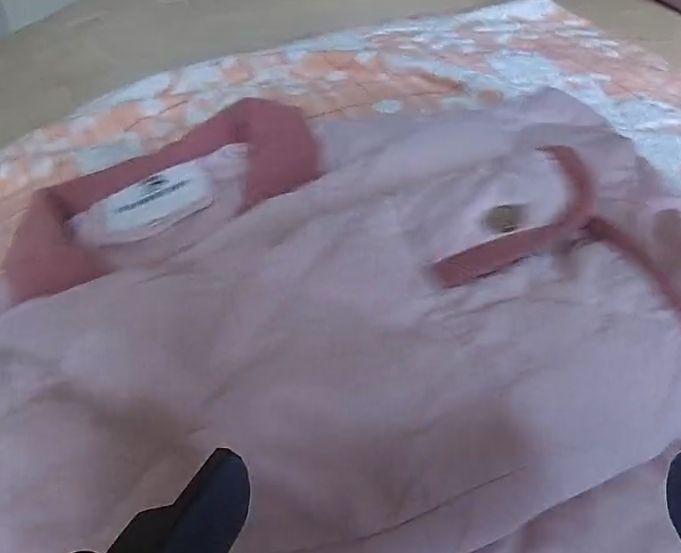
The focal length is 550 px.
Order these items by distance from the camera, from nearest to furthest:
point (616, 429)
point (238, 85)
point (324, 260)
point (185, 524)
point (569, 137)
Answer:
point (185, 524)
point (616, 429)
point (324, 260)
point (569, 137)
point (238, 85)

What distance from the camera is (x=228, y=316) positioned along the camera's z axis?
20.6 centimetres

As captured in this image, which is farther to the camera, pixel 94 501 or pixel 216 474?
pixel 94 501

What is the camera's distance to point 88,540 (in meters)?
0.153

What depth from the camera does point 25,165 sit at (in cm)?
48.2

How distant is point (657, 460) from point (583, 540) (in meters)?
0.046

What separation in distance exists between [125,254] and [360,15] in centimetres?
48.5

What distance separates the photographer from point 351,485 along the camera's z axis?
0.158m

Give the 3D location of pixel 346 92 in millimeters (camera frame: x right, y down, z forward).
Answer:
(1, -166, 481)

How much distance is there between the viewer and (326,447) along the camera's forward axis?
0.542 feet

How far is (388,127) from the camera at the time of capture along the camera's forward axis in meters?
0.366

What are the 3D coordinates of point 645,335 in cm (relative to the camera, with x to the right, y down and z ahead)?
(10.7, 2.0, 17.1)

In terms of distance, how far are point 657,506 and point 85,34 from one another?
43.78 inches

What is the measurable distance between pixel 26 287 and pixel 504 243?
0.288m

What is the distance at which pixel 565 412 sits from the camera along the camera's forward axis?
0.534 ft

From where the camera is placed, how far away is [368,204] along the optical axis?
0.794 ft

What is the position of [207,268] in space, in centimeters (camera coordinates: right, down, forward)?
(-5.6, -0.4, 22.6)

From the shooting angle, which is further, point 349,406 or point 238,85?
point 238,85

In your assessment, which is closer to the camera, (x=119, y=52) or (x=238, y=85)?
(x=238, y=85)

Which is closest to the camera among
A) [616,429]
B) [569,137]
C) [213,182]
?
[616,429]

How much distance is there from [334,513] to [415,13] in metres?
0.643

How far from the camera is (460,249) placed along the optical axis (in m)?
0.206

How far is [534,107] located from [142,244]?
0.863 feet
